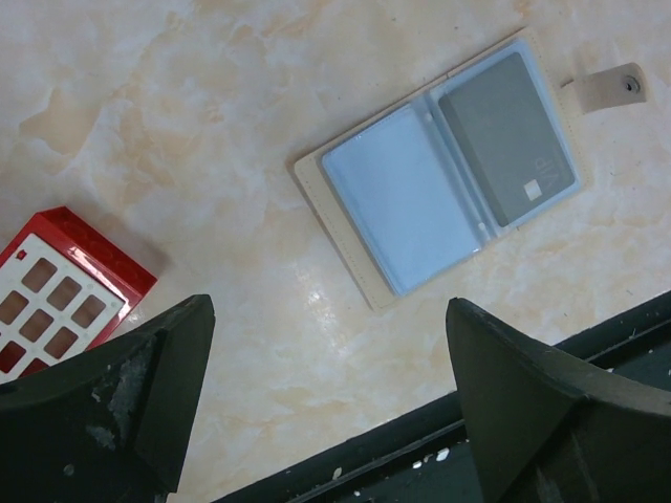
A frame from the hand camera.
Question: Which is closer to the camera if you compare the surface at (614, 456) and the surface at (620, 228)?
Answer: surface at (614, 456)

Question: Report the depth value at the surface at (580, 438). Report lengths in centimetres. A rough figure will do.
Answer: 7

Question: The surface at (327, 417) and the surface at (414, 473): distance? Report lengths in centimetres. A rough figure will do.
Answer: 8

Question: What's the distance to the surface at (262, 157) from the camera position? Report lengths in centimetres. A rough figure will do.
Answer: 25

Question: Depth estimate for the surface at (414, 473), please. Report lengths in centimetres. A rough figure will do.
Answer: 31

